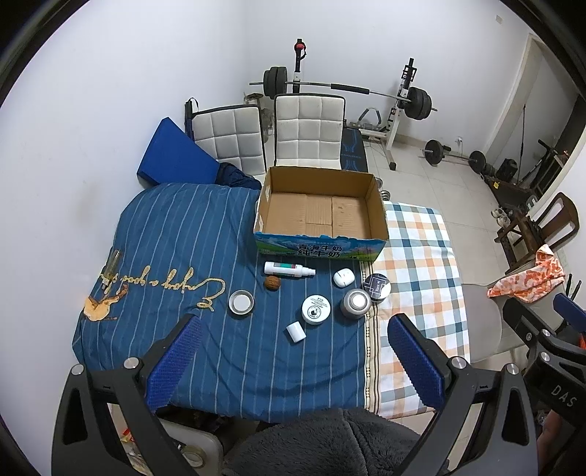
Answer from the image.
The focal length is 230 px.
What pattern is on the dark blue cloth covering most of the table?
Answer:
The dark blue cloth has thin stripes running along it.
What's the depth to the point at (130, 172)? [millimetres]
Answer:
about 636 mm
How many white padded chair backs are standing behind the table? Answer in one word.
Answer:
Two
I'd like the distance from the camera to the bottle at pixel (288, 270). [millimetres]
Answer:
about 579 mm
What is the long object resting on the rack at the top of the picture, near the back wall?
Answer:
It is a barbell with black weight plates on its ends.
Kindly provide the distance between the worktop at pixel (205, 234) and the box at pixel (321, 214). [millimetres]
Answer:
about 364 mm
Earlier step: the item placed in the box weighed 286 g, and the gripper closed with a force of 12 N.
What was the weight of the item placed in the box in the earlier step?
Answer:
The item placed in the box weighed 286 g.
